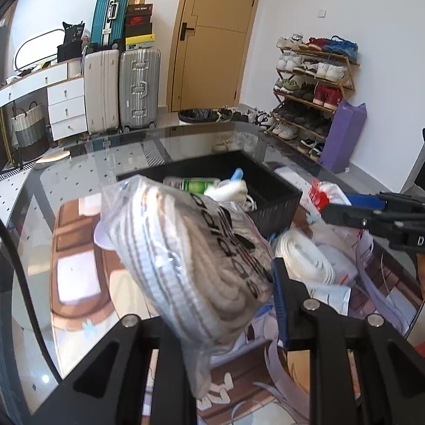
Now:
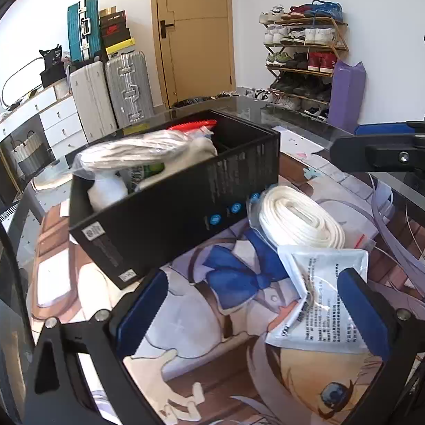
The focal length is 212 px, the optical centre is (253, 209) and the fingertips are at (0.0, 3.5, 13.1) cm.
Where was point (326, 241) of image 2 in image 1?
[322, 277]
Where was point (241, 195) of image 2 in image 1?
[265, 234]
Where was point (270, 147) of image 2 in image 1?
[293, 201]
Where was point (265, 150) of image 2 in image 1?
[289, 203]
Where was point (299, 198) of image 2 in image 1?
[305, 242]
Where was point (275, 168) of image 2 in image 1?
[291, 216]
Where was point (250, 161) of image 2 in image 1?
[279, 211]
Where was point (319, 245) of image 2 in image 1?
[317, 280]
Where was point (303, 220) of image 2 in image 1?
[307, 260]
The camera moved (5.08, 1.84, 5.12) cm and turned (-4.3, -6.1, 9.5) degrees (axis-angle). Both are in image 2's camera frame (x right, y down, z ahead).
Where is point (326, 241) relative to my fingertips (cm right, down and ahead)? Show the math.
In image 1: (322, 277)
Lens distortion: too large to triangulate
Depth by eye: about 16.0 cm
Right of the camera: about 5.8 cm
Down from the camera: about 2.6 cm
From the fingertips = (right, down, depth) - fingertips = (5.8, 2.6, 16.0) - (0.0, 3.5, 13.1) = (5.8, -0.9, 2.9) cm
Would the fingertips close on that exact spot? no
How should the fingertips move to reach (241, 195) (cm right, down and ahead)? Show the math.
In image 1: (265, 234)
Lens distortion: small
Corrected for the turn = (265, 234) rotated by (4.3, 6.1, -9.5) degrees = (290, 214)
Shift in x = 290 - 241 = 49 px
Pixels from centre = 290 - 253 = 37 px
Depth = (focal length * move right - pixels from centre * move ahead) / shift = (212 * 5.08 - 37 * 5.12) / 49 = (1076.96 - 189.44) / 49 = 887.52 / 49 = 18.1 cm
Right of the camera = (x - centre x) * depth / focal length = (241 - 253) * 18.1 / 212 = -1.0 cm
Down from the camera = (y - centre y) * depth / focal length = (195 - 209) * 18.1 / 212 = -1.2 cm
From the fingertips = (right, down, depth) - fingertips = (-1.0, -1.2, 18.1) - (0.0, 3.5, 13.1) = (-1.0, -4.7, 5.0) cm
Would the fingertips close on that exact spot? no
